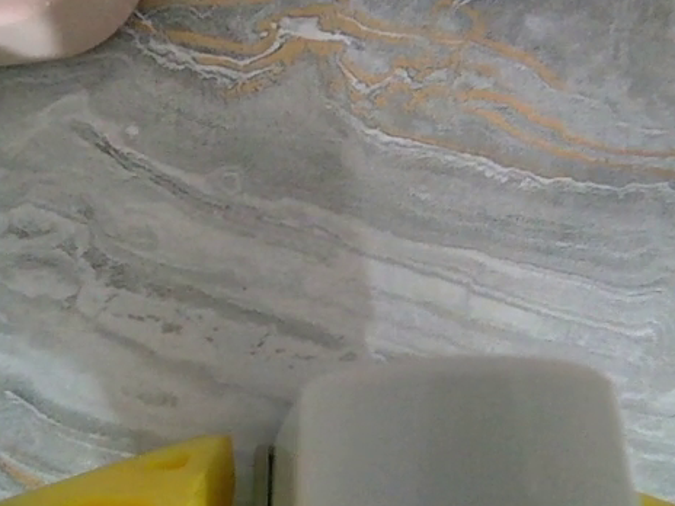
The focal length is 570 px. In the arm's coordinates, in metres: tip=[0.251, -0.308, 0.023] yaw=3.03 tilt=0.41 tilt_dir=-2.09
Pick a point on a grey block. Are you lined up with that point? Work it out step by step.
Grey block: pixel (457, 484)
Spot straight below the gripper: (327, 449)
Error right in the picture ≈ 0.005 m
Error up in the picture ≈ 0.016 m (measured parallel to the ground, though from here the point appears below the landing spot)
Picture right, in the arm's axes = (cos(yaw), sin(yaw)) = (cos(3.03), sin(3.03)) = (-0.994, 0.111)
Picture up, in the arm's axes = (-sin(yaw), cos(yaw)) = (-0.111, -0.994)
Move = error right × picture right + error up × picture up = 0.005 × (-0.994, 0.111) + 0.016 × (-0.111, -0.994) = (-0.007, -0.015) m
Goal = tip + move = (0.251, -0.308) + (-0.007, -0.015) = (0.244, -0.323) m
Length of the move = √((-0.007)² + (-0.015)²) = 0.017 m
Lined up (within 0.02 m)? 0.017 < 0.02, so yes
